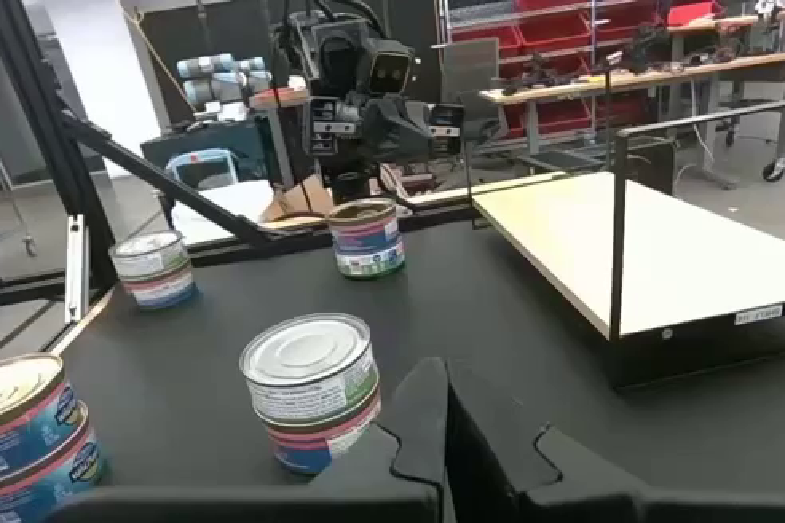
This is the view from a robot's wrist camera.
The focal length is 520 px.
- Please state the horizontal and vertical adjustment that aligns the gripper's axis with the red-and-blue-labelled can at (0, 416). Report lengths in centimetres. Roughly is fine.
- left: 24 cm / down: 12 cm
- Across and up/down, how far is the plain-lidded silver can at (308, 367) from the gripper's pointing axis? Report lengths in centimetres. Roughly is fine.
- left: 6 cm / down: 10 cm
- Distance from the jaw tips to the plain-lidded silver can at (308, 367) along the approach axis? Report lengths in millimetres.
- 181 mm
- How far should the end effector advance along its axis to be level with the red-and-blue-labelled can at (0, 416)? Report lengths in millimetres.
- 154 mm
